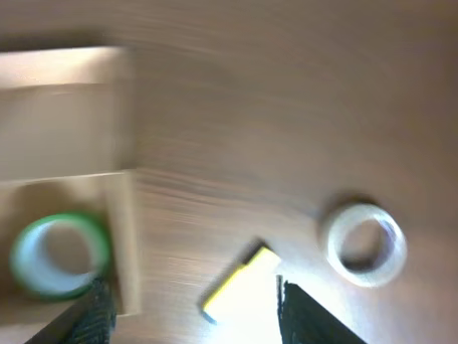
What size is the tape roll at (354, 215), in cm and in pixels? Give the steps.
Actual size ≈ 9.6 cm
Edge pixels: (337, 272), (392, 217)
Apparent size = √((392 - 337)² + (272 - 217)²) = 78 px
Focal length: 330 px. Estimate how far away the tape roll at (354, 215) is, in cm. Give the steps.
Distance = focal length × actual size / apparent size = 330 × 9.6 / 78 = 40.6 cm
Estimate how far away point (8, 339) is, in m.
0.32
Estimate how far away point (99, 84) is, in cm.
36.7
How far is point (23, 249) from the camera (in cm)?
34.2
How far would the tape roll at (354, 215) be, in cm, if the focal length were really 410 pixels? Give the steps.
Distance = focal length × actual size / apparent size = 410 × 9.6 / 78 = 50.5 cm
